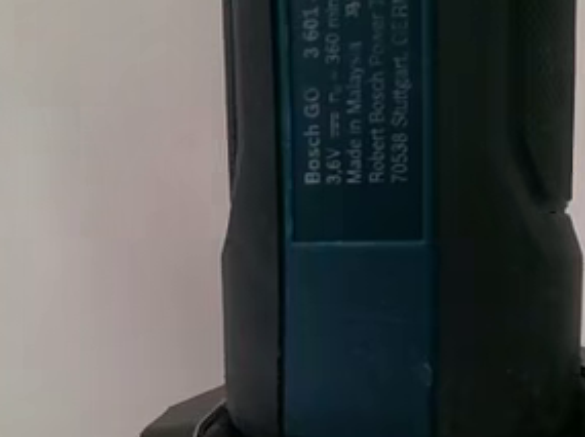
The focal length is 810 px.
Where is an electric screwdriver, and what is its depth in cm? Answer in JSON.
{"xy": [405, 253], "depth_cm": 7.2}
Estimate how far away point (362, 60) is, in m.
0.069
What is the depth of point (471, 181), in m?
0.071
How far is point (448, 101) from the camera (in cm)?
6.9
